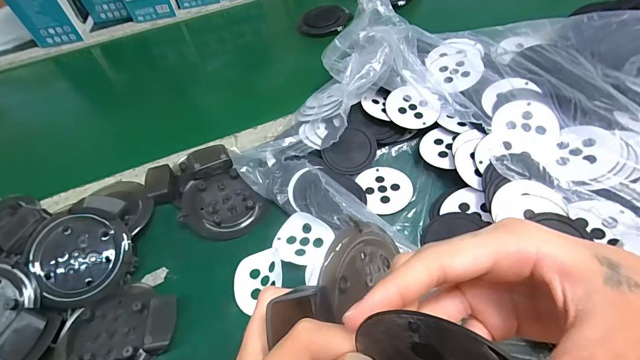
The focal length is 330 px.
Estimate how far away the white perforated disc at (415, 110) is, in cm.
38.7
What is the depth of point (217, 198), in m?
0.329
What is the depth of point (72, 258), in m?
0.302
